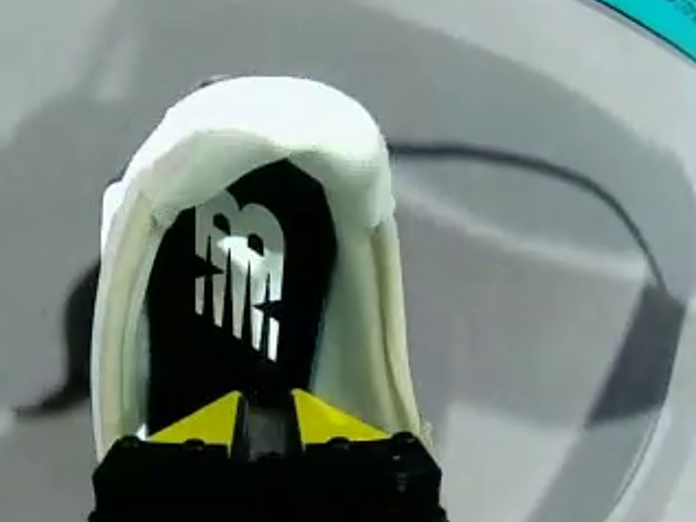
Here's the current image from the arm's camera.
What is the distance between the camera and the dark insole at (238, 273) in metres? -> 0.136
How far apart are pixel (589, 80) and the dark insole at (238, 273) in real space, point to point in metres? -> 0.297
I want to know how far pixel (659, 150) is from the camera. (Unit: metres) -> 0.333
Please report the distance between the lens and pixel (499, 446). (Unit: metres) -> 0.243
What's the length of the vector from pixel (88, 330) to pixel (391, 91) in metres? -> 0.177
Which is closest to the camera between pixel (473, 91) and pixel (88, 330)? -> pixel (88, 330)
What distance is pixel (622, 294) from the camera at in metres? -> 0.294
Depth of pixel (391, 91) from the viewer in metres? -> 0.220
